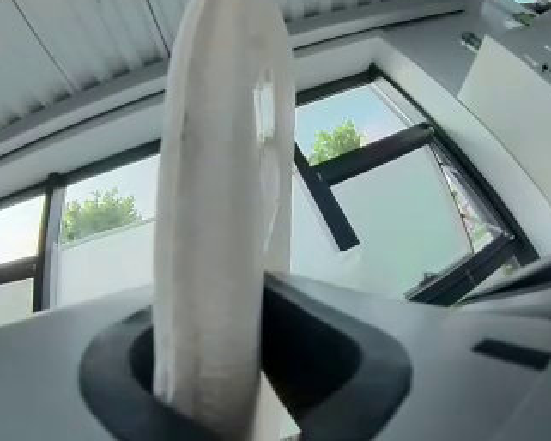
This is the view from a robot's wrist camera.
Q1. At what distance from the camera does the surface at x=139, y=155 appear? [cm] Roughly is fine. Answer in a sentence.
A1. The camera is separated from the surface at x=139, y=155 by 162 cm.

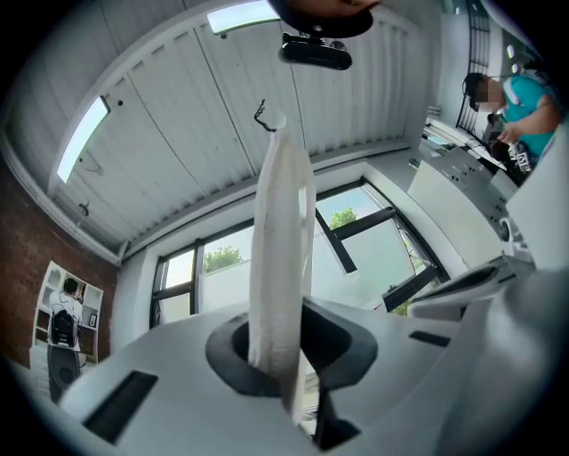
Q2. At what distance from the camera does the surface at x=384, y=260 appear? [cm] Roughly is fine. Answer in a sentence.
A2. The camera is separated from the surface at x=384, y=260 by 121 cm.

